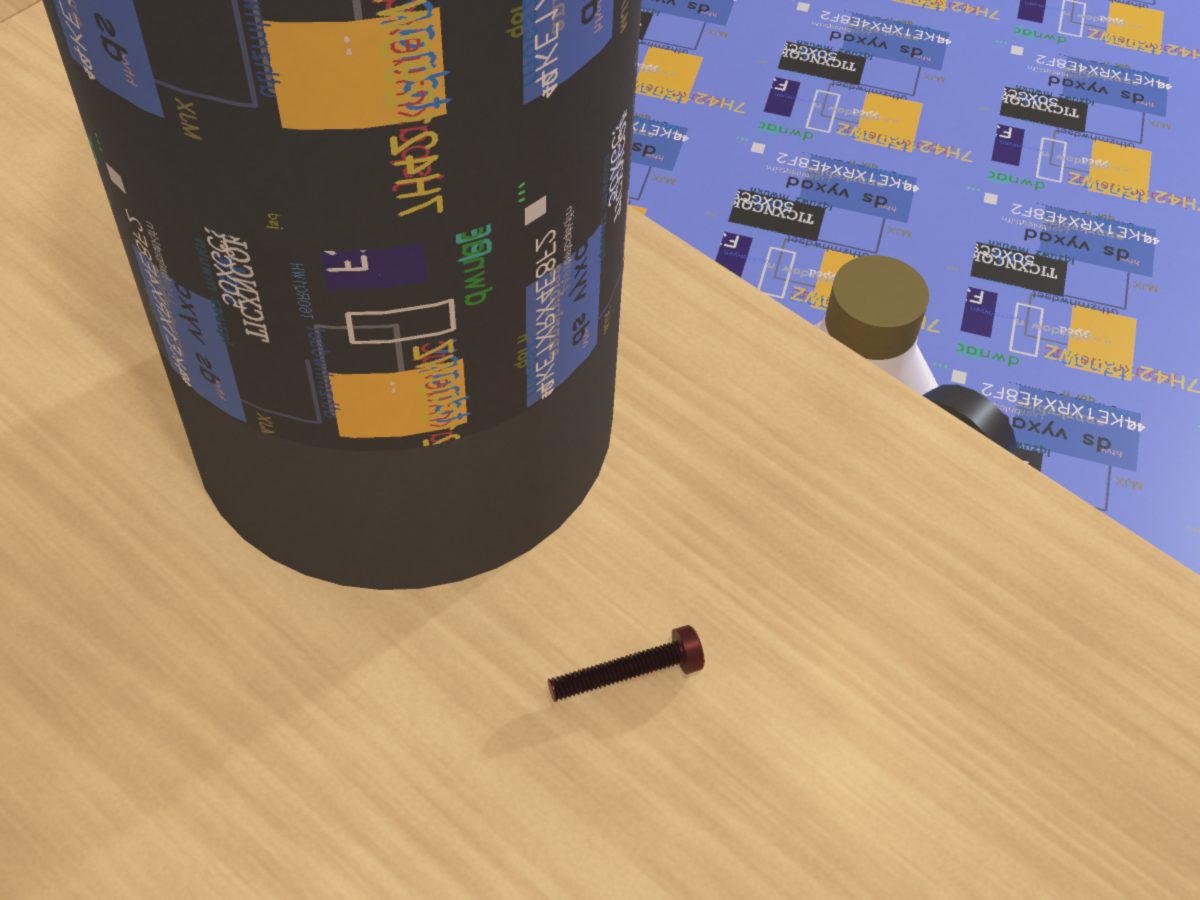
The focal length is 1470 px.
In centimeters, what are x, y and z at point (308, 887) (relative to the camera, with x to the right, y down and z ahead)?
(-4.3, 6.4, 21.6)

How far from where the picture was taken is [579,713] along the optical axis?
0.23 metres

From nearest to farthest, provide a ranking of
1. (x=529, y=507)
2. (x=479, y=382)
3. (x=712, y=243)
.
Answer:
(x=479, y=382) → (x=529, y=507) → (x=712, y=243)

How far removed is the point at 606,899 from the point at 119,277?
6.01 inches

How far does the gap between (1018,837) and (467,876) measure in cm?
8.4

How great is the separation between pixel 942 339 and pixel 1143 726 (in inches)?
25.18

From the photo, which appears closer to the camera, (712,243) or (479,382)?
(479,382)

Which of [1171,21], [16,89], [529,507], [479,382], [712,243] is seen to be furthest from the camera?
[1171,21]

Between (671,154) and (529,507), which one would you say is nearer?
(529,507)

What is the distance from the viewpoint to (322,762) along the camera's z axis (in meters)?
0.23

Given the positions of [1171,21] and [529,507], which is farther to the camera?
[1171,21]

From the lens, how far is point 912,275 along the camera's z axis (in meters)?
0.46

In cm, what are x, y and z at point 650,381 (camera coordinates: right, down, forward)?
(0.9, -1.3, 27.3)

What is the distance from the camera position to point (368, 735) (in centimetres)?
23.0

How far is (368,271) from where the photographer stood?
0.598ft

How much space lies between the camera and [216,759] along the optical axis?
227mm

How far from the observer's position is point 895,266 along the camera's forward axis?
18.25 inches

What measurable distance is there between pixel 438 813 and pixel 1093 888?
9.9 cm

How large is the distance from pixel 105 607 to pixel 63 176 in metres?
0.10

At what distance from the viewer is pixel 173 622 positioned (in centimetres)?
24.1

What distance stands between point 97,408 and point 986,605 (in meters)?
0.16

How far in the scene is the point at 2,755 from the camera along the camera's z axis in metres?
0.23

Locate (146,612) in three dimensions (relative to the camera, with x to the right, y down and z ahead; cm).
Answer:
(-7.5, 2.7, 24.2)
